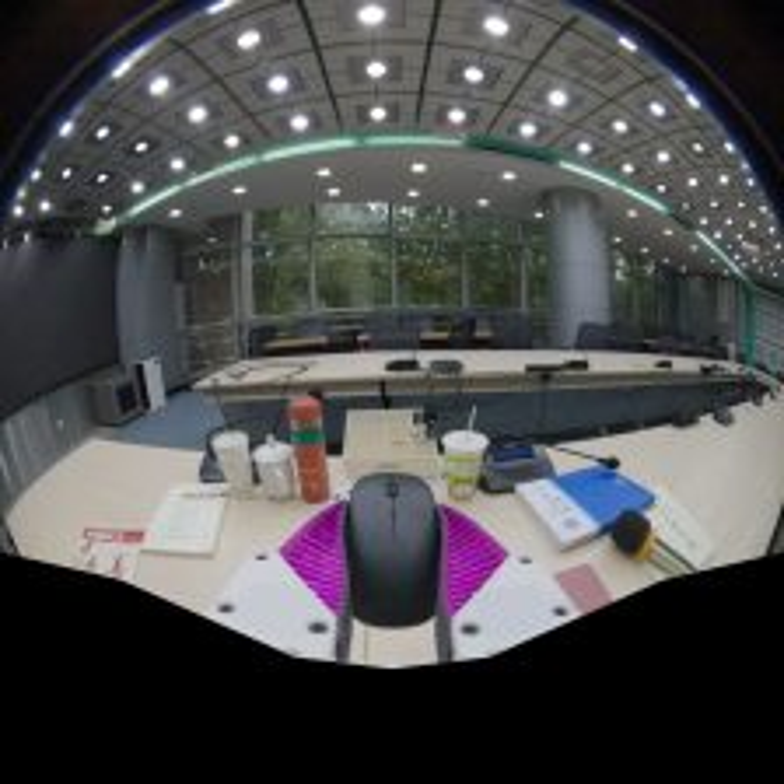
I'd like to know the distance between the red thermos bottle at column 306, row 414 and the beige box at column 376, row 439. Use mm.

231 millimeters.

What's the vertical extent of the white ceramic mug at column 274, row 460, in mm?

121 millimeters.

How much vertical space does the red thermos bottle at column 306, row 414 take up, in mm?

217 millimeters.

